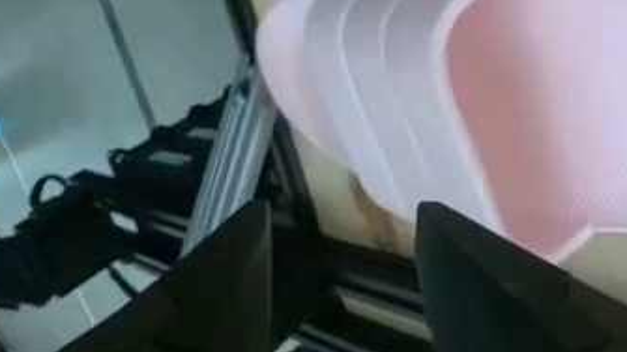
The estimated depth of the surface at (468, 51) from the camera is 0.22 m.
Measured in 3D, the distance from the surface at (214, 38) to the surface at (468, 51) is 1.58 m.
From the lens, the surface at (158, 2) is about 1.81 m away.
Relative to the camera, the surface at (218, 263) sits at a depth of 0.08 m.
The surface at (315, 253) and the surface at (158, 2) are 1.65 m apart.
